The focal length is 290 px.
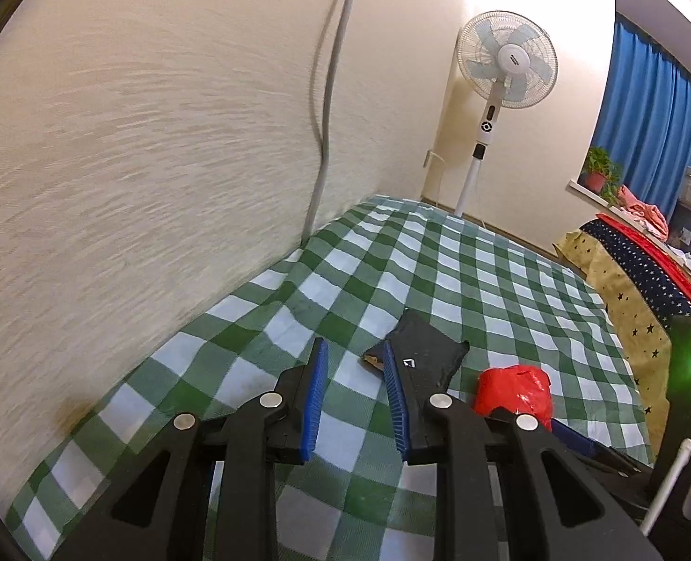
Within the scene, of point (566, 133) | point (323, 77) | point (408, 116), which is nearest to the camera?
point (323, 77)

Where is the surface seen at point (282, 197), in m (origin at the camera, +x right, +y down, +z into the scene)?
(-0.059, -0.077, 0.256)

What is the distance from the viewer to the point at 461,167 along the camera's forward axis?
128.4cm

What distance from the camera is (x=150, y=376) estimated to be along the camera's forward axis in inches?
5.56

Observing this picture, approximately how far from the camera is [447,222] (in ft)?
1.498

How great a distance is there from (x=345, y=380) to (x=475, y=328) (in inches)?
5.76

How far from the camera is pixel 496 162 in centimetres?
119.5

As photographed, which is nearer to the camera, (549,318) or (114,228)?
(114,228)

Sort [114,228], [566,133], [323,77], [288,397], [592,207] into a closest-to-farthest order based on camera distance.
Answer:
1. [288,397]
2. [114,228]
3. [323,77]
4. [566,133]
5. [592,207]

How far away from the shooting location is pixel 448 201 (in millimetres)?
1392

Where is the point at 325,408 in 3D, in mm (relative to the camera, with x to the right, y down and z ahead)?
(-13, 78, 163)

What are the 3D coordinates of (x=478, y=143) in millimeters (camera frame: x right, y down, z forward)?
(563, -584, 1034)

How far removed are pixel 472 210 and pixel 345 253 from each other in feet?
4.212

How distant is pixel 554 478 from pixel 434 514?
11.3cm

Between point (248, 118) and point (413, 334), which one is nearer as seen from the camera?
point (248, 118)

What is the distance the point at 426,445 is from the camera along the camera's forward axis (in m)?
0.061

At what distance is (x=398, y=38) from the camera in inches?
12.12

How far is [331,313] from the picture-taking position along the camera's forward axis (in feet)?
0.750

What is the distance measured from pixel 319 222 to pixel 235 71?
234 millimetres

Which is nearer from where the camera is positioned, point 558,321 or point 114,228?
point 114,228

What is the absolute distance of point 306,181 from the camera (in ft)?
0.928

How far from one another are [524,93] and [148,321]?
130.9 cm

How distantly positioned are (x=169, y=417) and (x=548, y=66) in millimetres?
1379
